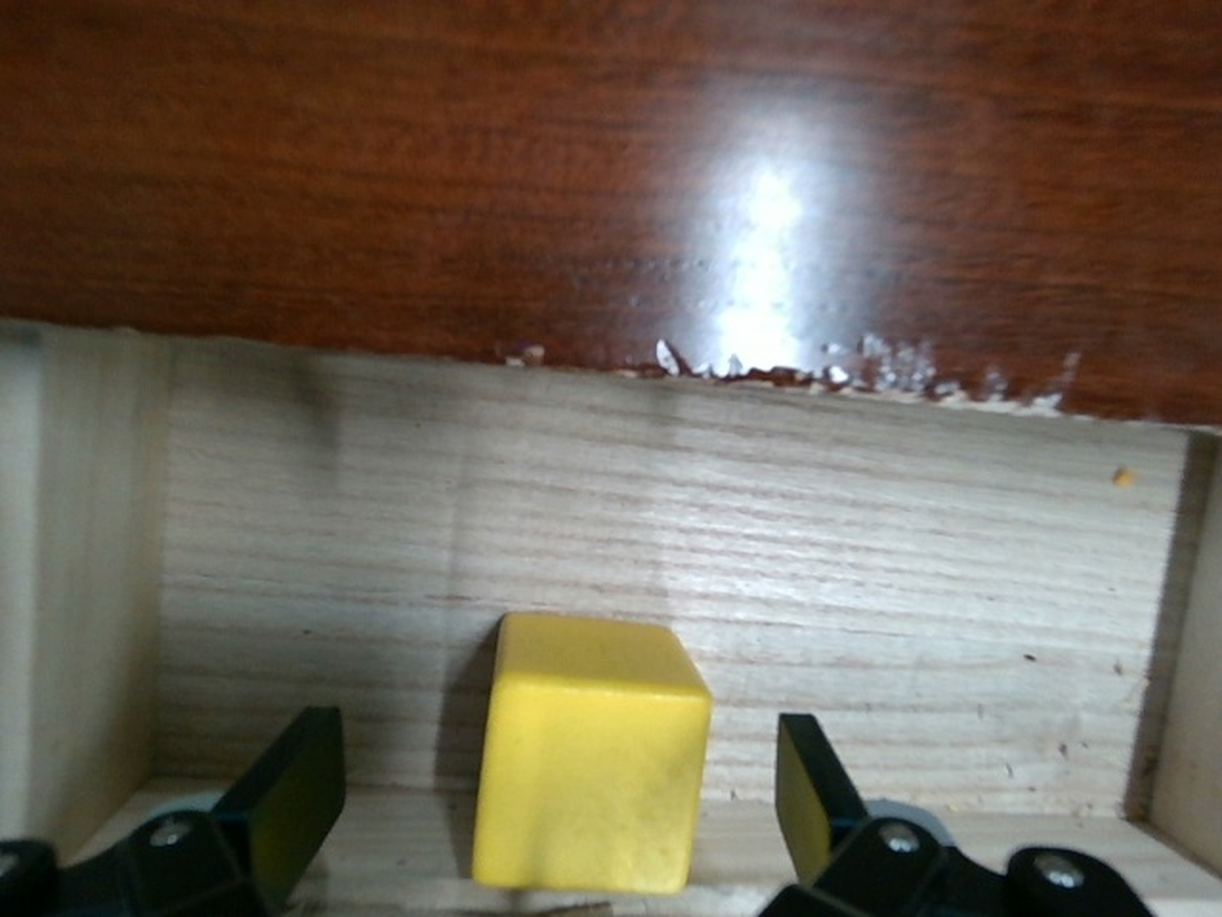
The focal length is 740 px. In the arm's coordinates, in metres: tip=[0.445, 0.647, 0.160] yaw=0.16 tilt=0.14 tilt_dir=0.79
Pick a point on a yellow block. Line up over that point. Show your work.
Yellow block: at (600, 711)
Going straight down, the gripper lands at: (566, 723)
Offset right in the picture ~ 0.008 m
Offset up in the picture ~ 0.003 m
Picture right, in the arm's axes = (cos(yaw), sin(yaw)) = (cos(0.16), sin(0.16)) = (0.987, 0.159)
Picture up, in the arm's axes = (-sin(yaw), cos(yaw)) = (-0.159, 0.987)
Move = offset right * picture right + offset up * picture up = 0.008 * (0.987, 0.159) + 0.003 * (-0.159, 0.987) = (0.007, 0.004) m
Target = tip + move = (0.445, 0.647) + (0.007, 0.004) = (0.452, 0.651) m
Length of the move = sqrt(0.007**2 + 0.004**2) = 0.008 m
Lined up before moving (within 0.02 m)? 0.008 < 0.02, so yes
